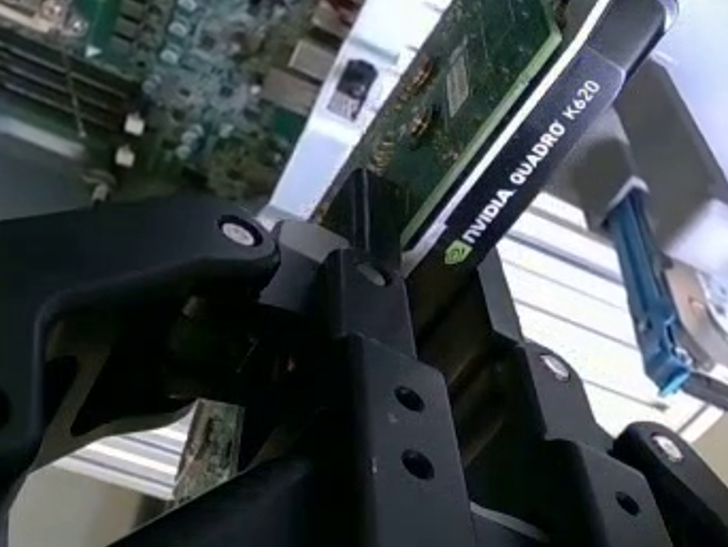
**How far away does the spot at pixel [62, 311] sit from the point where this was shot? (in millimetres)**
about 82 millimetres

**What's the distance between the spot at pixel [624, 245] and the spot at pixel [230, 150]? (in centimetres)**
about 20.5 centimetres

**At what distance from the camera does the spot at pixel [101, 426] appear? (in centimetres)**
about 9.7 centimetres

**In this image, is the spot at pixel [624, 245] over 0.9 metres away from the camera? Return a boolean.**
false

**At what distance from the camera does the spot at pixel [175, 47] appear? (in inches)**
about 15.9 inches

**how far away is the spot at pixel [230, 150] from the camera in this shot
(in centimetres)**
about 43.8 centimetres

